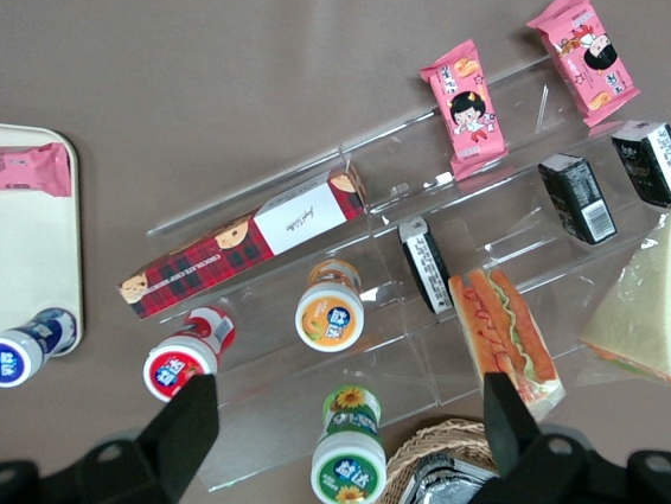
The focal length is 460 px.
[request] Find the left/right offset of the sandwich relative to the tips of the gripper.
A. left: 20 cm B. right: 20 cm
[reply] B.
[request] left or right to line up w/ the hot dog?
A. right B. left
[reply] A.
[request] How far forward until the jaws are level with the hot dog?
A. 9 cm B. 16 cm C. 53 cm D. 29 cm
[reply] B.
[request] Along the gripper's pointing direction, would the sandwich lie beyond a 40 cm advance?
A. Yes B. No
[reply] B.
